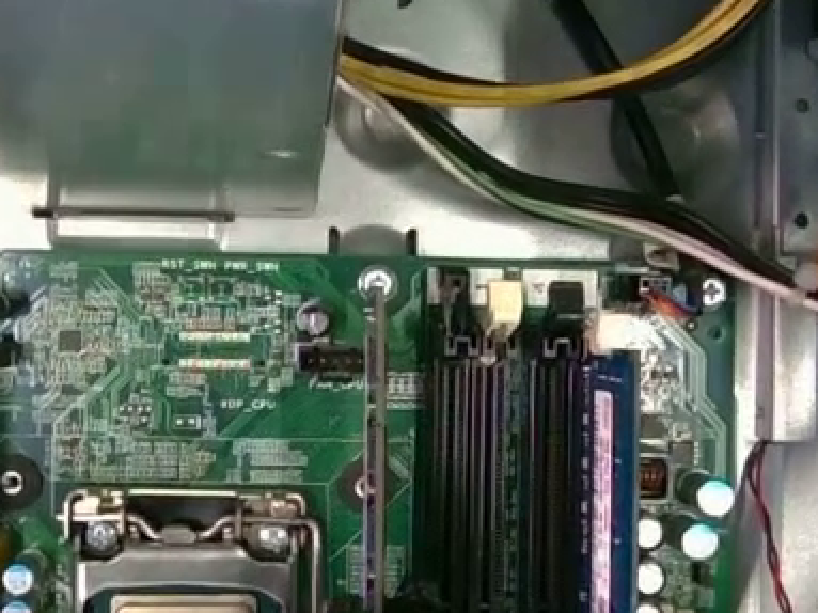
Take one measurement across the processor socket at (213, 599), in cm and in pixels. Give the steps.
Physical size: about 5.1 cm
Edges: (75, 608), (322, 593)
Size in the image = sqrt((322 - 75)^2 + (608 - 593)^2) = 247 px
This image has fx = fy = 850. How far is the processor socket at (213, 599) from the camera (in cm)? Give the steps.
Depth = focal length * physical size / size in the image = 850 * 5.1 / 247 = 17.6 cm
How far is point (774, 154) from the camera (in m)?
0.192
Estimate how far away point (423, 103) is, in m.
0.164
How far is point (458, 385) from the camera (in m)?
0.177
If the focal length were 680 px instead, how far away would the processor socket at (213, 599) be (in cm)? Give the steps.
Depth = focal length * physical size / size in the image = 680 * 5.1 / 247 = 14.0 cm
